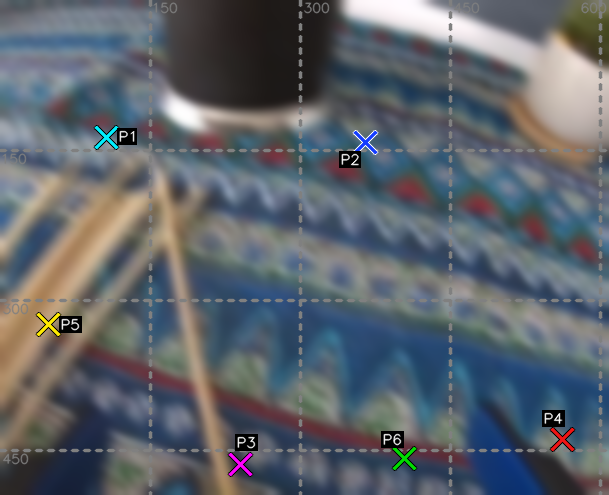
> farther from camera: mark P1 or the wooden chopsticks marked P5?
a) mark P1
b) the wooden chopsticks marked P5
a) mark P1
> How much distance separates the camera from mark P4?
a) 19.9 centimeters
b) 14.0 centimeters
b) 14.0 centimeters
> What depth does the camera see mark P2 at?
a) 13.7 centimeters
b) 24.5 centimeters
b) 24.5 centimeters
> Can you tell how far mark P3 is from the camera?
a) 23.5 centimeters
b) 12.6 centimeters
b) 12.6 centimeters
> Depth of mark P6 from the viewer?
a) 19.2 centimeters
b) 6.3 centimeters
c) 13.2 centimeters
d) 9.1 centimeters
c) 13.2 centimeters
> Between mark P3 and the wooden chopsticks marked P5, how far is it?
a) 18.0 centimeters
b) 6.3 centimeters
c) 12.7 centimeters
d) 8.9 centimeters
d) 8.9 centimeters
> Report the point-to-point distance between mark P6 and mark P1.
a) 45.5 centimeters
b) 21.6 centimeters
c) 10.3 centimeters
b) 21.6 centimeters
